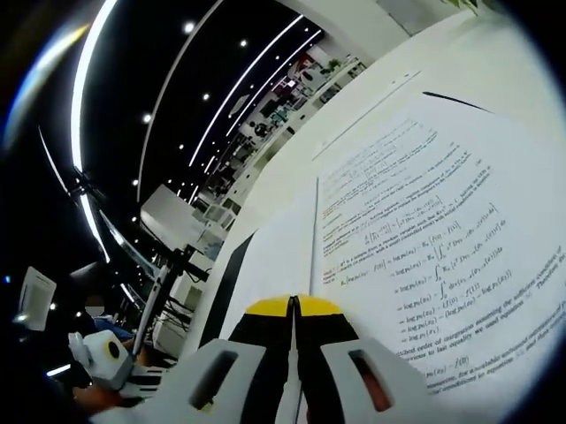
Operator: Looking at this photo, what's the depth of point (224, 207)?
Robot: Point (224, 207) sits about 122.4 inches away.
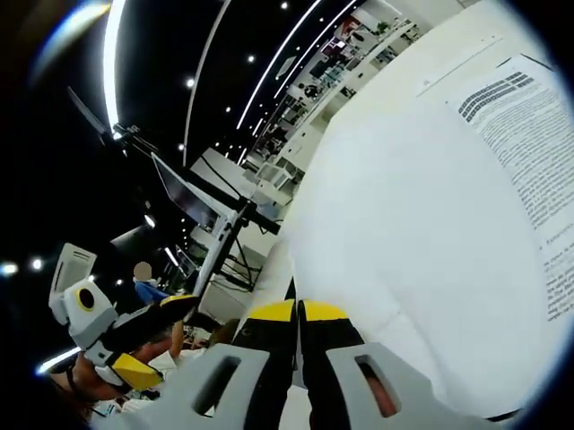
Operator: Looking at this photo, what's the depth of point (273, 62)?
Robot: Point (273, 62) sits about 143.4 inches away.
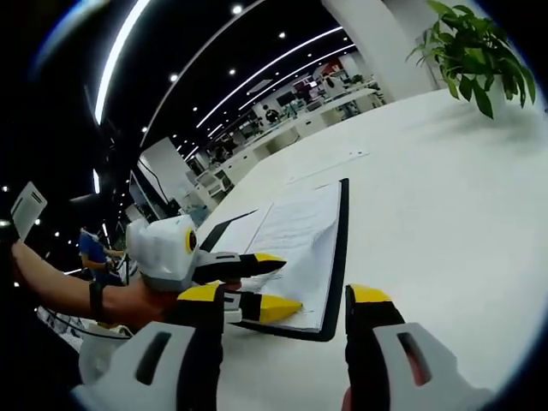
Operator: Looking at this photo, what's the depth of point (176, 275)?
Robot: Point (176, 275) sits about 5.7 inches away.
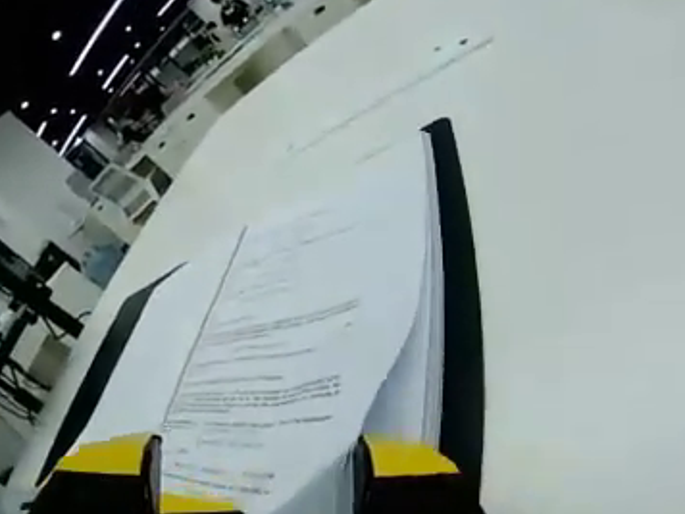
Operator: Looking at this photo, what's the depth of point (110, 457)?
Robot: Point (110, 457) sits about 2.8 inches away.
